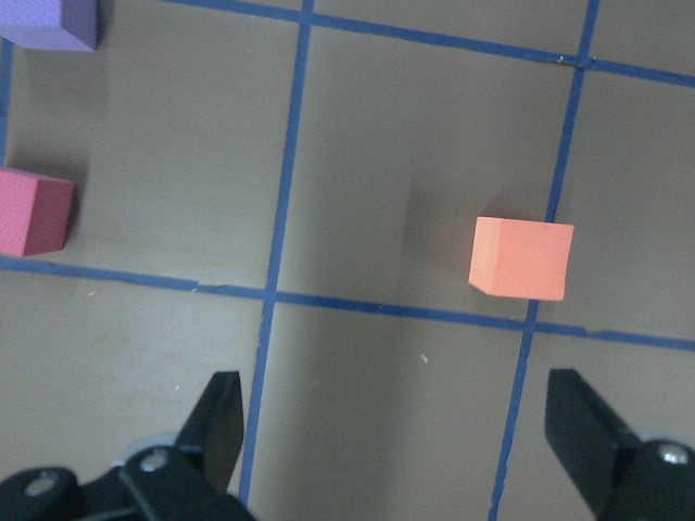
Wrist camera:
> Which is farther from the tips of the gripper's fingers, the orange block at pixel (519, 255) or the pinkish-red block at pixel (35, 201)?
pinkish-red block
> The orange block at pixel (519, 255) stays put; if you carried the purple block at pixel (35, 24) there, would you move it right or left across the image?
right
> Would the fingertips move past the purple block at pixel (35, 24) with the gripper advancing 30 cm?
Yes
